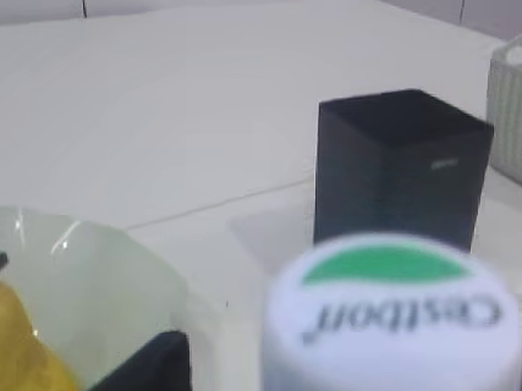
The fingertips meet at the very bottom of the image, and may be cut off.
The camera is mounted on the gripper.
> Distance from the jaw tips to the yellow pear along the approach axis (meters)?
Close to 0.075 meters.
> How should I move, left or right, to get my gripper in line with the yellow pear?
Left, as far as I can tell.
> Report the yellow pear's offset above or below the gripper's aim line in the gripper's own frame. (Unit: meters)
0.058 meters down in the wrist view.
